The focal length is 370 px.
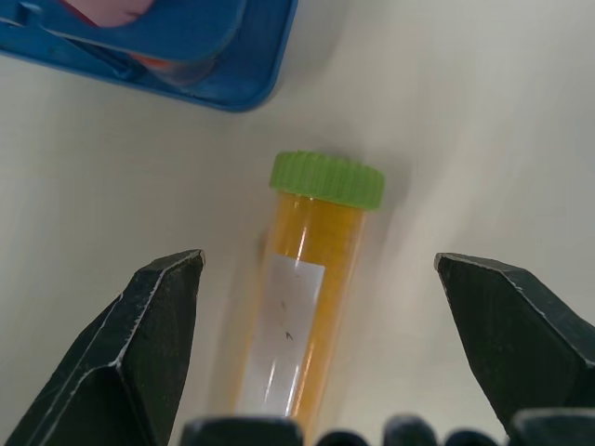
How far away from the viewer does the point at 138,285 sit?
0.071 meters

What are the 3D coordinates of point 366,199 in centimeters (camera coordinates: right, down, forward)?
(2.3, -0.8, 11.7)

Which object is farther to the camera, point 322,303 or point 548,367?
point 322,303

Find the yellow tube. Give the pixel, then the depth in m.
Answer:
(303, 311), 0.120 m

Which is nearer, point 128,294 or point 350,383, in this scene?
point 128,294

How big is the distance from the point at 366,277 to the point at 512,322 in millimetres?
67

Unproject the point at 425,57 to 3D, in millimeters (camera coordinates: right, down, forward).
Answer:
(49, -62, 136)

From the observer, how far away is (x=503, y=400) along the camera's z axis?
74 mm

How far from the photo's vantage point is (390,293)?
134 mm

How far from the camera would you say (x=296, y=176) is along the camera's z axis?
0.379 feet

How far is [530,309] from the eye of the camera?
0.067 metres

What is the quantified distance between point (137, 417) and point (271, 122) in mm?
111

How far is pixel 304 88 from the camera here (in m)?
0.141

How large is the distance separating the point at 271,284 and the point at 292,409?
42 mm

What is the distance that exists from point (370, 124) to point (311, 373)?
92mm

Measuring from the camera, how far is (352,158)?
0.139 m

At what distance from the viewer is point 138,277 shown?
0.074 meters

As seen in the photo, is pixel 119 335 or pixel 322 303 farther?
pixel 322 303
